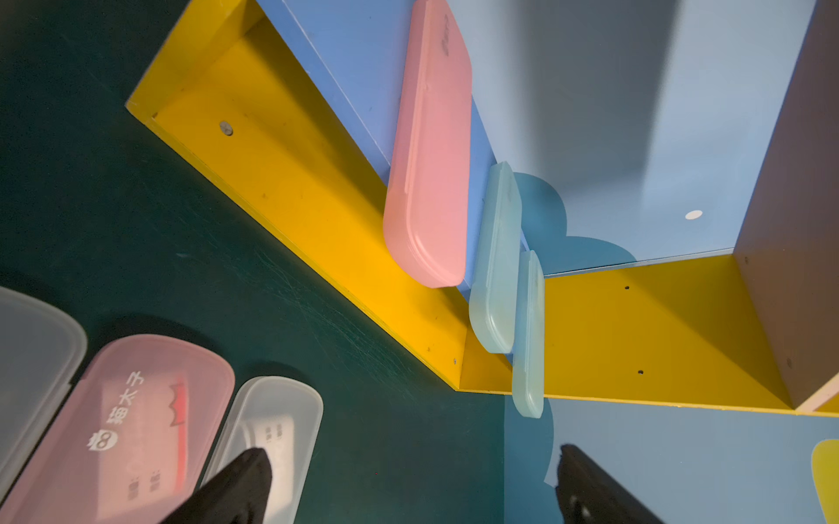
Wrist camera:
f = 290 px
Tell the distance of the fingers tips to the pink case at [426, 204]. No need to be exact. It measures 126 millimeters.
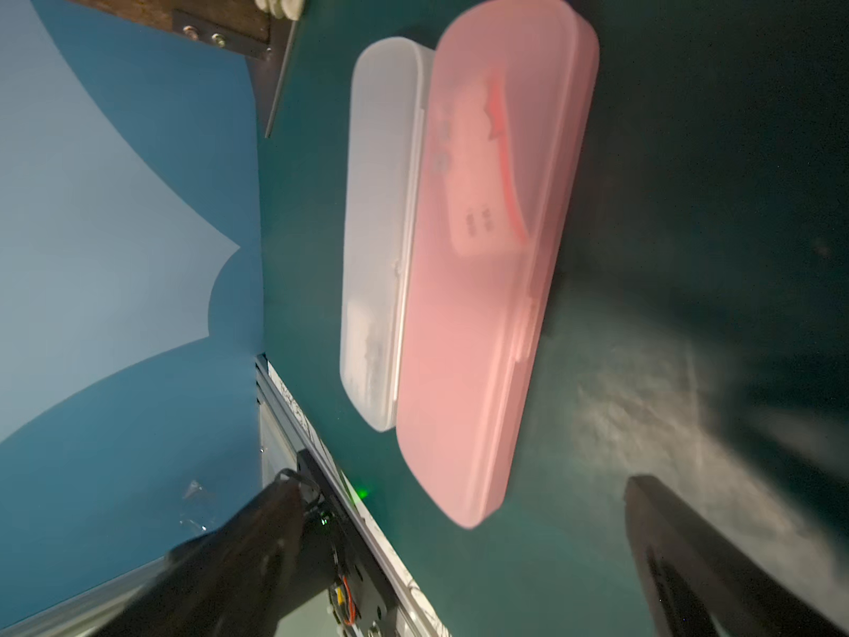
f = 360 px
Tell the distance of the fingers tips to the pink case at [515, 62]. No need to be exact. It measures 133 millimeters.
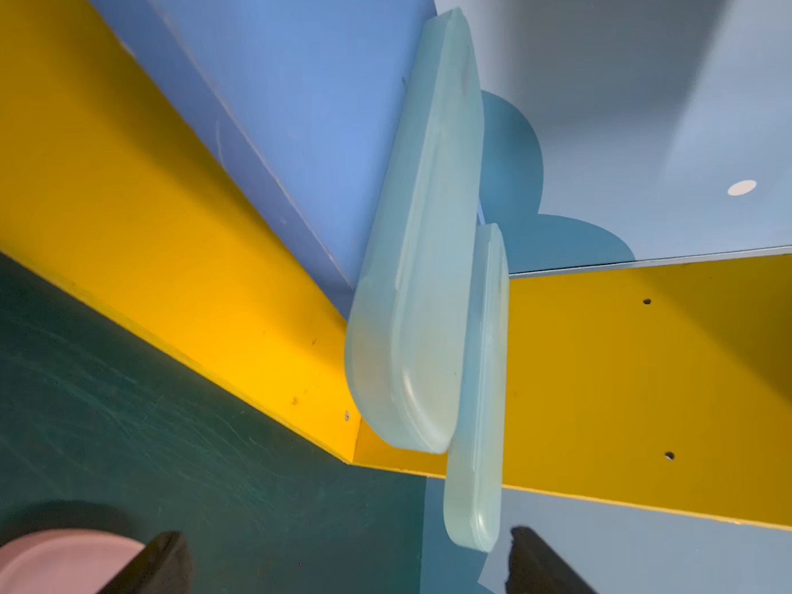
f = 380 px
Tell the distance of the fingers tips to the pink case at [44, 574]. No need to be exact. It measures 150 millimeters.
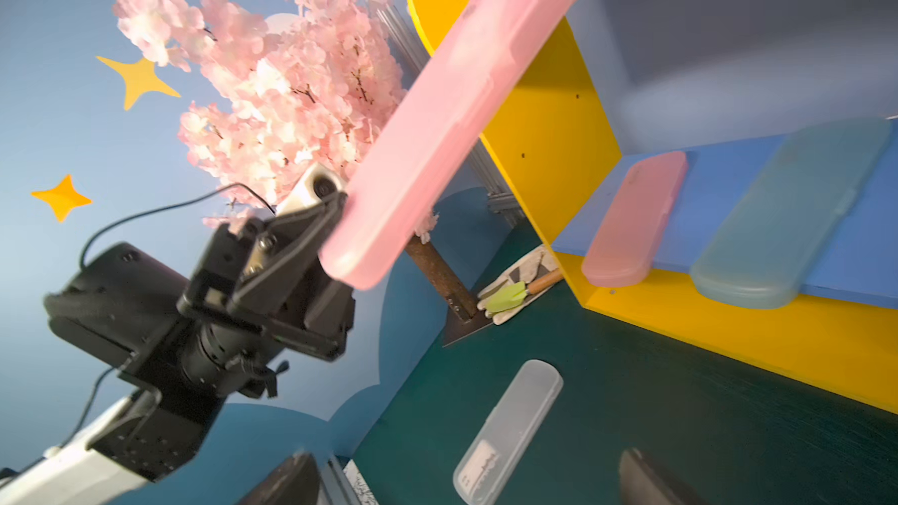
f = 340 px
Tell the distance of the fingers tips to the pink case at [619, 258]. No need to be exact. It measures 354 millimeters.
